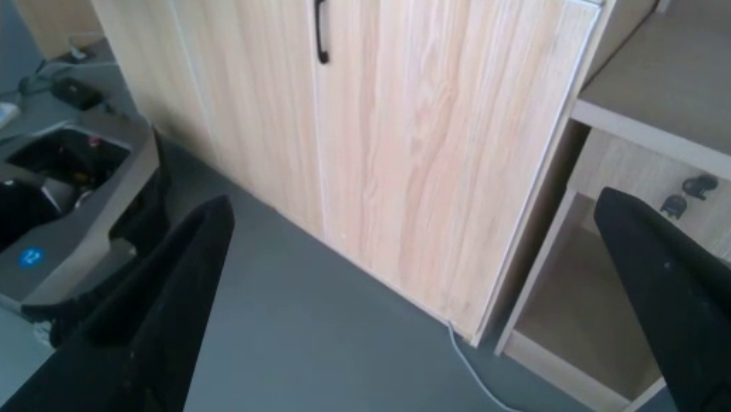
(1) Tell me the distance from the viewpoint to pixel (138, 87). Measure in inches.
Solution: About 49.8 inches.
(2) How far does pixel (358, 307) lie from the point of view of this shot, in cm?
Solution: About 106.8 centimetres.
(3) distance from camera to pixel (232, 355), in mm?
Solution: About 994 millimetres.
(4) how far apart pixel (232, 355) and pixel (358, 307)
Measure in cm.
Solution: About 29.7 centimetres.
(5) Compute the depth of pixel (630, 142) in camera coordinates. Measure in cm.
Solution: About 56.8 centimetres.
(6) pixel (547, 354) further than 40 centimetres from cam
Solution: Yes.
